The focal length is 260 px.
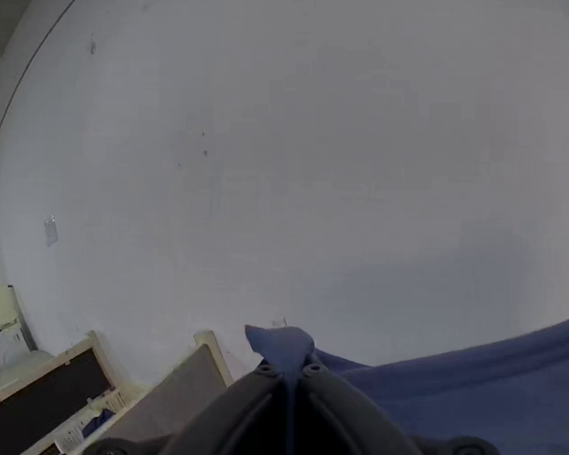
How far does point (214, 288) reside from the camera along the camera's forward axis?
757 millimetres

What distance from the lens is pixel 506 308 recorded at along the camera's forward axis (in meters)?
0.499

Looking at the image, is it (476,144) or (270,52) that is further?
(270,52)

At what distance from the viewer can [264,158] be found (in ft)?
2.133

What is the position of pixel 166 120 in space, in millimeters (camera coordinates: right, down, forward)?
(-373, -346, 723)

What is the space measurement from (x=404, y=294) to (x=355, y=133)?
416 mm

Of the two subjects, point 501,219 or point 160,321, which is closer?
point 501,219

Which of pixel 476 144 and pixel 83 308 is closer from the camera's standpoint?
pixel 476 144

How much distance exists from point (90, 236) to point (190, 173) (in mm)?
629

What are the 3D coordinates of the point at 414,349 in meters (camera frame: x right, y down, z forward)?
(0.366, 0.334, 0.600)

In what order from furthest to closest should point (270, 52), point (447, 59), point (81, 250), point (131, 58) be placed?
point (81, 250), point (131, 58), point (270, 52), point (447, 59)

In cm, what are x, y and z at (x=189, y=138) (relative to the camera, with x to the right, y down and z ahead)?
(-28.1, -26.8, 70.6)

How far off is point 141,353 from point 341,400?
1.207 metres

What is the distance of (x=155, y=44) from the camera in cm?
70.1

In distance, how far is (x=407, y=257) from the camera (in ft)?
1.892

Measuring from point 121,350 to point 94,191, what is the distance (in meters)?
0.758

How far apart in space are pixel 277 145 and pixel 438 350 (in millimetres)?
720

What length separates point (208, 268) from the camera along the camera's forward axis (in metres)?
0.751

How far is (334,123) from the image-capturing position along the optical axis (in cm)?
58.4

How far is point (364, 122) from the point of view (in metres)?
0.561

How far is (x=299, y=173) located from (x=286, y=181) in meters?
0.038

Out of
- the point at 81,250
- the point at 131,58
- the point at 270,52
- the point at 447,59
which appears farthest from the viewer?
the point at 81,250

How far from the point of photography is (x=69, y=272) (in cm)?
102.8
